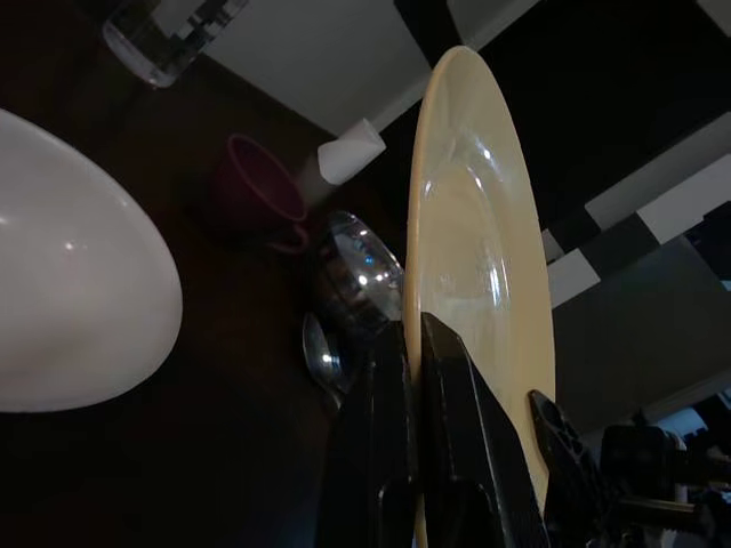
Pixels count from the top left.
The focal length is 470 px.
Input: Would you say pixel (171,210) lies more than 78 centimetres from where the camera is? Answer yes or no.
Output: No
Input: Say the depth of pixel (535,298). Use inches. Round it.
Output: Roughly 9 inches
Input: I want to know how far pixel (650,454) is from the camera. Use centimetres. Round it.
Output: Roughly 27 centimetres
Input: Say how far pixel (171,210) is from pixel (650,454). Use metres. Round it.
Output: Roughly 0.37 metres
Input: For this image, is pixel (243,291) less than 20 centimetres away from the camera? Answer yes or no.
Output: No
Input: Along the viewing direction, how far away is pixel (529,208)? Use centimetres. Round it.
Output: Roughly 23 centimetres
